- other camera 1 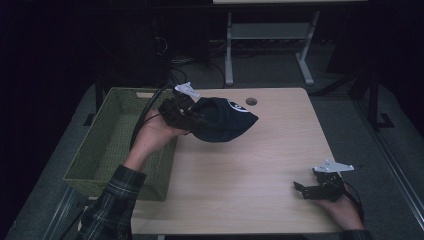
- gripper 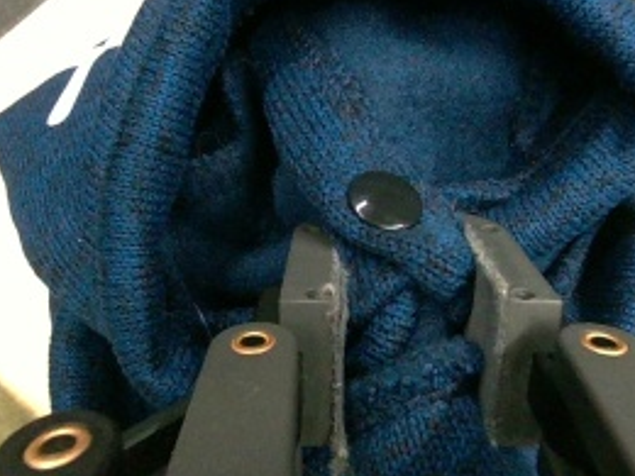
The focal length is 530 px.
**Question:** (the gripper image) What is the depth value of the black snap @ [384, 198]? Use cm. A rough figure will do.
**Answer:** 9

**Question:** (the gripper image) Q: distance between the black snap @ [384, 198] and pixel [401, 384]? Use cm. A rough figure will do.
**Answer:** 3

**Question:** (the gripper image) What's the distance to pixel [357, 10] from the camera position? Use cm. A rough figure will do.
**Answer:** 10

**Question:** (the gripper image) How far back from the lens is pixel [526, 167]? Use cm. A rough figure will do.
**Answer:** 11

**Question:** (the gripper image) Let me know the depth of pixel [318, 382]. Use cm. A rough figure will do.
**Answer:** 8

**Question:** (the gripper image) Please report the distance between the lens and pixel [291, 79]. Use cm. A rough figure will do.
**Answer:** 9

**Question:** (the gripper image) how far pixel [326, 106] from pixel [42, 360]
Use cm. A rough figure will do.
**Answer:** 29

